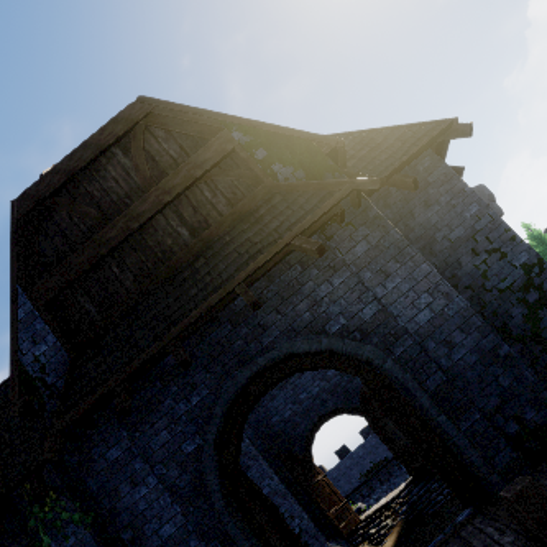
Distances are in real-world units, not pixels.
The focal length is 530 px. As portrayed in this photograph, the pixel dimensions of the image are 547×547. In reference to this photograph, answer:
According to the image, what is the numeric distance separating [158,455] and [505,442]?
5277 millimetres

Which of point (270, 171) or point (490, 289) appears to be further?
point (490, 289)

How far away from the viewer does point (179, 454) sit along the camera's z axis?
26.2 ft

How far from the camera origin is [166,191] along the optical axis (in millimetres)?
9476

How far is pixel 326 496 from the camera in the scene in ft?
56.6

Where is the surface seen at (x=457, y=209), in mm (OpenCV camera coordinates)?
(4019, -1353, 11655)

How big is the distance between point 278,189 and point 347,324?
2.54 meters

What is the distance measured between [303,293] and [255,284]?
0.80 metres

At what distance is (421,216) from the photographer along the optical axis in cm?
1175

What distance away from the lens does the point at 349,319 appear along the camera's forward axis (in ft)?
27.0

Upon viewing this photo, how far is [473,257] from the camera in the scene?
11248 mm

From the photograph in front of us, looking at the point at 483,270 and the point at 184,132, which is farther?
the point at 483,270

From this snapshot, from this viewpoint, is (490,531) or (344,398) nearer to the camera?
(490,531)

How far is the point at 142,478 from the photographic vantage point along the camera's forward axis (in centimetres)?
792

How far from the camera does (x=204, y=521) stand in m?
7.59

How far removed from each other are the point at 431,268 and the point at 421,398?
6.80 ft

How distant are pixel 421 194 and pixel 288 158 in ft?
13.2

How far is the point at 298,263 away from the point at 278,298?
653 millimetres

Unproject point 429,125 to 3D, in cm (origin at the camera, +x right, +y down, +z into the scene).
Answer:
(343, -316, 1204)

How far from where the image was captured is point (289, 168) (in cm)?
920

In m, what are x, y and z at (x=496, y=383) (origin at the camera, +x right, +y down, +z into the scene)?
(3.31, 1.62, 7.47)

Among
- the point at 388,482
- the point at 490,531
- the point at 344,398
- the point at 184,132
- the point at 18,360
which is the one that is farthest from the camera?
the point at 388,482

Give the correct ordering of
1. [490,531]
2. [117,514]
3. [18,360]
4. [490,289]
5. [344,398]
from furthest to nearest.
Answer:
1. [344,398]
2. [490,289]
3. [18,360]
4. [117,514]
5. [490,531]
